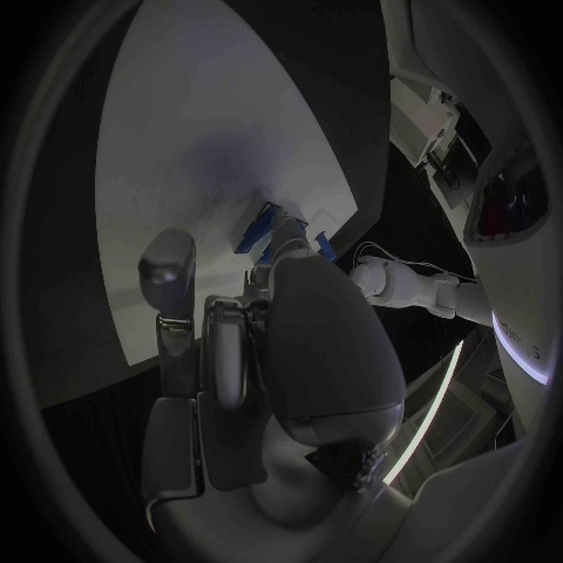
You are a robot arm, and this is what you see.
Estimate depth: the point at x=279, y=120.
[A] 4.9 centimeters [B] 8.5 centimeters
B
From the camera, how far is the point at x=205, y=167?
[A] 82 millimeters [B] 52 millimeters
A
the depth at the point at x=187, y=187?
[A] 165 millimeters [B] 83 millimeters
B
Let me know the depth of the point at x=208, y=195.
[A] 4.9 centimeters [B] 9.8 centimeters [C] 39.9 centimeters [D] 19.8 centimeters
B
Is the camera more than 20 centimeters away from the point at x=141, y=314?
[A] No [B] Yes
A
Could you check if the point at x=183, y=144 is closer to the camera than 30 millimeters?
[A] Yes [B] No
B
